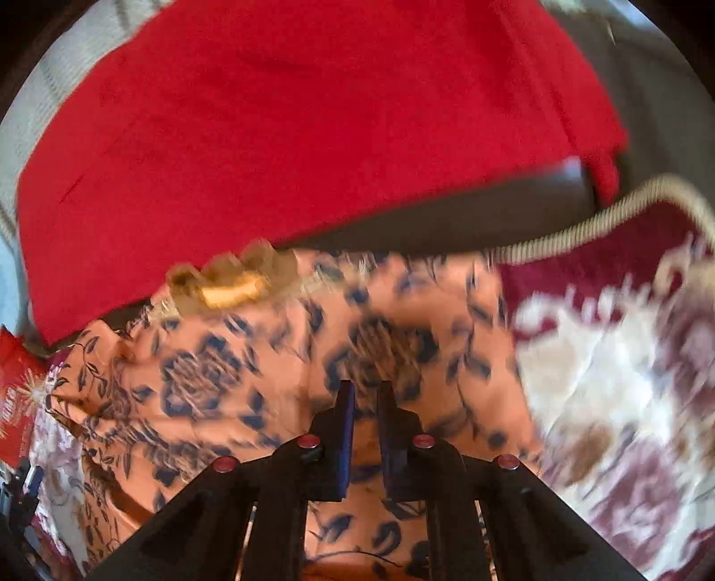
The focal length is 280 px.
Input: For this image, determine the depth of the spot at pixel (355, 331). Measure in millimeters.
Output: 180 mm
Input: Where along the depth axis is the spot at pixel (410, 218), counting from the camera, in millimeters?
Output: 241 mm
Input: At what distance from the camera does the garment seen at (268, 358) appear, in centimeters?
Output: 17.8 cm
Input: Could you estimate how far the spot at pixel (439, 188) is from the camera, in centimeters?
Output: 22.8 cm
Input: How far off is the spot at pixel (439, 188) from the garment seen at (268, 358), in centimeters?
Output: 20.4 cm
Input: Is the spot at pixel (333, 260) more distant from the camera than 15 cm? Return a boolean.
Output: true
